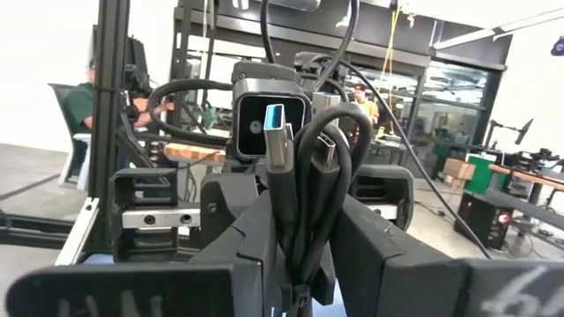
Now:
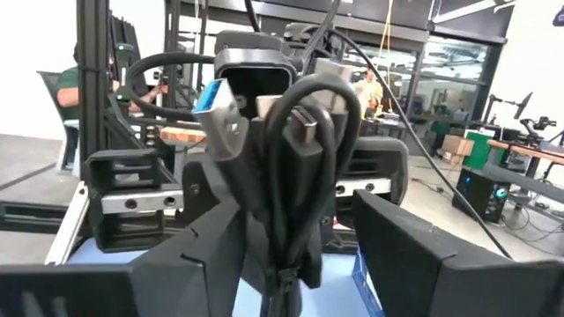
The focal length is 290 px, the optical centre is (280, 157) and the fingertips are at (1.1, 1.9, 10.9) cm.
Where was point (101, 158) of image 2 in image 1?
[126, 174]
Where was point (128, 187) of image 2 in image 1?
[147, 203]
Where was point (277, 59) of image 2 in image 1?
[292, 90]
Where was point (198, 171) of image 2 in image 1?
[216, 190]
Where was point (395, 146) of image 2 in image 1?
[402, 174]
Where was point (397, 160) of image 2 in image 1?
[403, 188]
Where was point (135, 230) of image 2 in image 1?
[149, 246]
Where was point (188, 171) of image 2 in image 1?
[206, 190]
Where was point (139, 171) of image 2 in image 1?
[159, 188]
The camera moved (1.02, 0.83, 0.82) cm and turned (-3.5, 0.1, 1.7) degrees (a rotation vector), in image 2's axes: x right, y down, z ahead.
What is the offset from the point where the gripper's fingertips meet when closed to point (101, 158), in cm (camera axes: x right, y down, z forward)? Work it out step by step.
In image 1: (126, 174)
Lens distortion: small
Corrected for the turn = (126, 174) rotated by (3.5, -0.1, -1.7) degrees = (126, 161)
Shift in x = 126 - 101 = 25 px
Pixels from centre = 126 - 280 = -154 px
Depth = (focal length × move right - pixels from centre × move ahead) / shift = (290 × 1.02 - (-154) × 0.82) / 25 = (295.8 - (-126.28)) / 25 = 422.08 / 25 = 16.9 cm
Right of the camera ≈ -10.6 cm
Down from the camera ≈ 0.0 cm
From the fingertips = (right, down, depth) - fingertips = (-10.6, 0.0, 16.9) - (1.1, 1.9, 10.9) = (-11.7, -1.9, 6.0) cm
Between the fingers? no
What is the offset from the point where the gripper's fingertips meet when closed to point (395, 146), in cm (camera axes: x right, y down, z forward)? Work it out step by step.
In image 1: (402, 174)
Lens distortion: small
Corrected for the turn = (402, 174) rotated by (3.5, -0.1, -1.7) degrees = (401, 153)
Shift in y = 153 - 146 = 7 px, too small to triangulate
Depth by eye ≈ 17.9 cm
Right of the camera = (x - centre x) × depth / focal length = (395 - 280) × 17.9 / 290 = 7.1 cm
Down from the camera = (y - centre y) × depth / focal length = (146 - 157) × 17.9 / 290 = -0.7 cm
From the fingertips = (right, down, depth) - fingertips = (7.1, -0.7, 17.9) - (1.1, 1.9, 10.9) = (6.0, -2.6, 7.0) cm
Between the fingers? no
